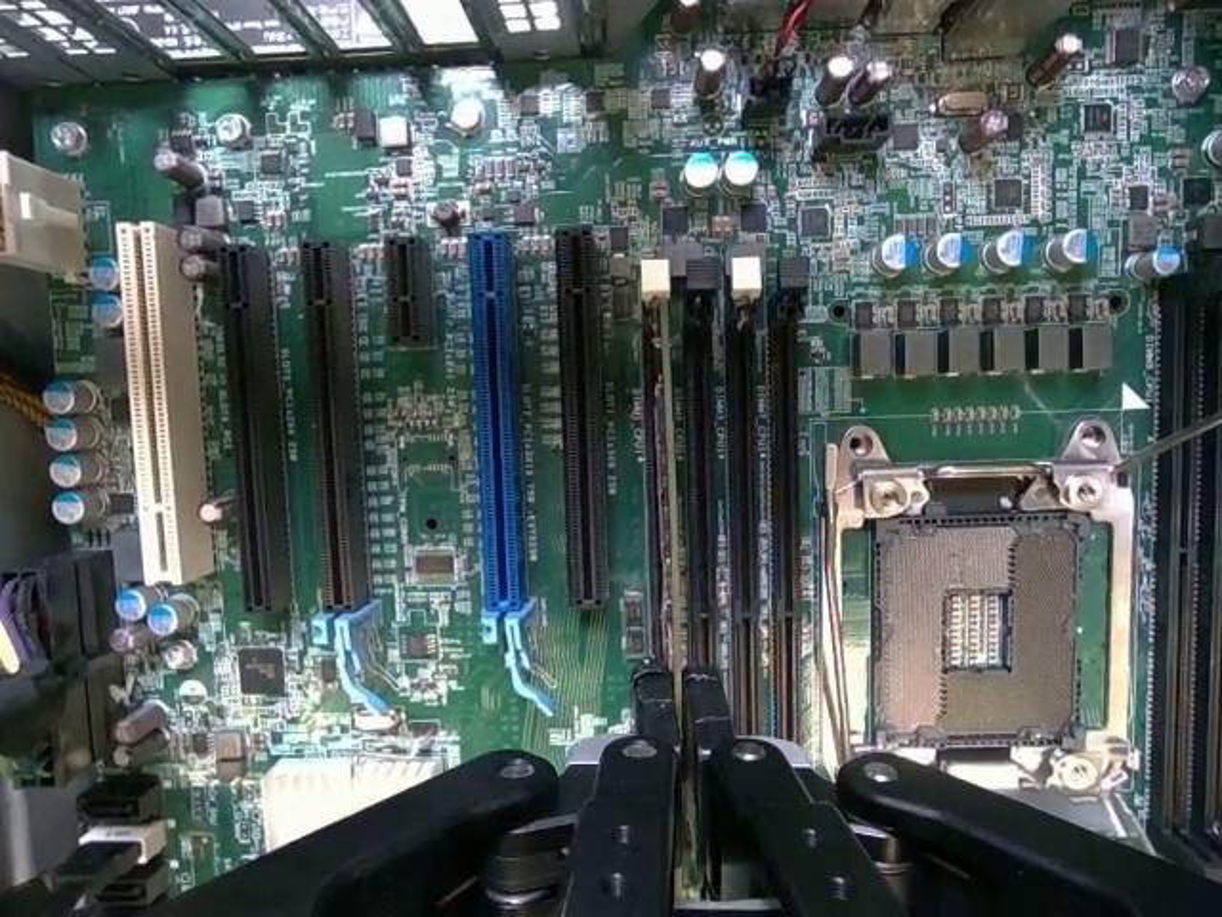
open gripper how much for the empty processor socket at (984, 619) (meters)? around 0.048 m
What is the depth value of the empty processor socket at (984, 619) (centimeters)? around 18.4 cm
